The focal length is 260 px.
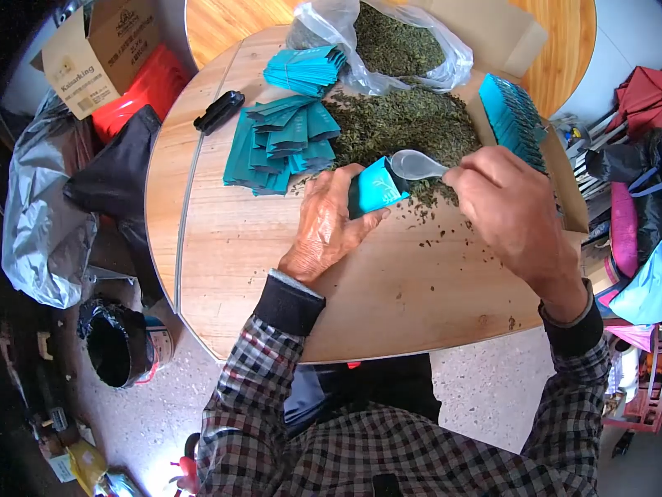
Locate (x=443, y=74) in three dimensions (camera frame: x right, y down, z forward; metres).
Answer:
(0.242, -0.406, 0.442)

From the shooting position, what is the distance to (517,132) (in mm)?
322

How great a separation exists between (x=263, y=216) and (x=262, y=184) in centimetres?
5.2

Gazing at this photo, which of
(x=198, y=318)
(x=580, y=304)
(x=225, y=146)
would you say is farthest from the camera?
(x=225, y=146)

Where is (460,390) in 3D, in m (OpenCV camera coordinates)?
(0.642, 0.726, 1.029)

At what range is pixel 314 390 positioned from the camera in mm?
435

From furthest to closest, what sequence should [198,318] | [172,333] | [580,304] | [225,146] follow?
[172,333] → [225,146] → [198,318] → [580,304]

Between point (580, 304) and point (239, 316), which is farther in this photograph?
point (239, 316)

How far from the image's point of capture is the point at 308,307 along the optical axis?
31.3 centimetres

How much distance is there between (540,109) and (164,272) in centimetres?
136.5

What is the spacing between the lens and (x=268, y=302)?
0.31 meters

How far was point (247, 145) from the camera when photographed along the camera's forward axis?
36.9 centimetres

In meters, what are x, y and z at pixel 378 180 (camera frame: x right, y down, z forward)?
(0.055, -0.080, 0.290)

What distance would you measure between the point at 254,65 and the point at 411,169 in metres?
0.49

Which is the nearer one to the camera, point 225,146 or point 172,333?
point 225,146

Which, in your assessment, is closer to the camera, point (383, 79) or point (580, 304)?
point (580, 304)

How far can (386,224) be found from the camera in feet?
1.30

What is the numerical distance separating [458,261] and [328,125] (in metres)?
0.32

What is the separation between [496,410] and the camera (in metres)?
0.99

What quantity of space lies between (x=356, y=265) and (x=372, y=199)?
0.11 meters

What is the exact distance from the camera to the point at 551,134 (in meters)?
0.44

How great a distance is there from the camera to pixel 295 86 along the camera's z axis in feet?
1.42

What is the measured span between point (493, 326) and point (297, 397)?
1.288ft
